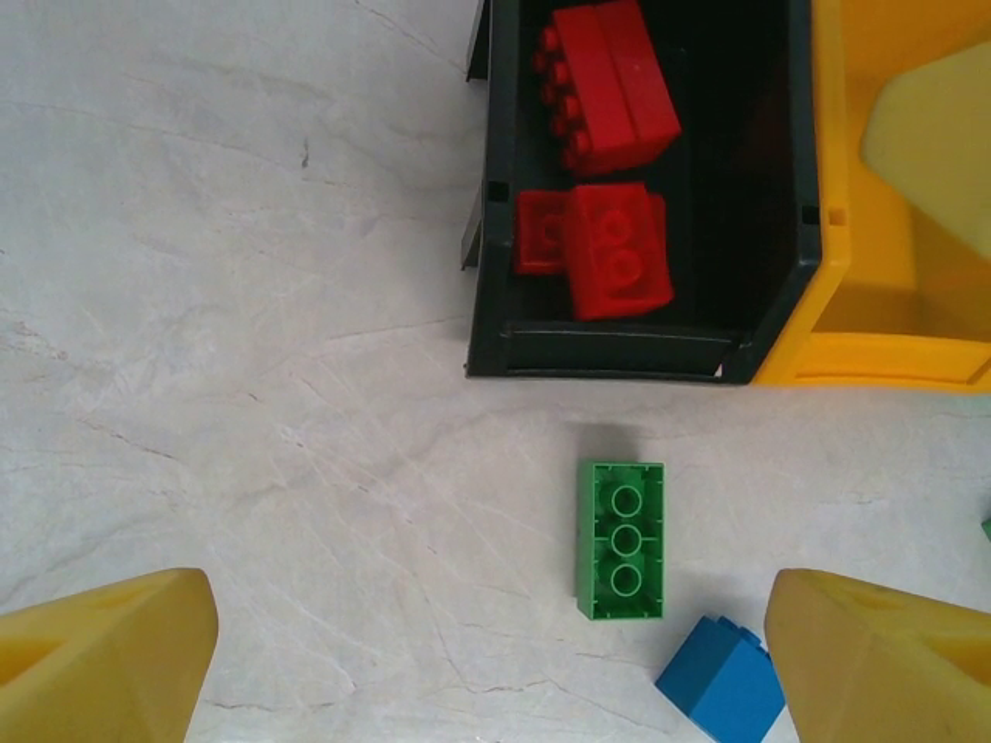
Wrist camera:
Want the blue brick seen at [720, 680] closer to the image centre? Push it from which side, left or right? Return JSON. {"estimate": "right"}
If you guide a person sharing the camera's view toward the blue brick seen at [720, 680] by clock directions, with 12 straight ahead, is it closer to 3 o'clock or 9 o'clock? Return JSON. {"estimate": "3 o'clock"}
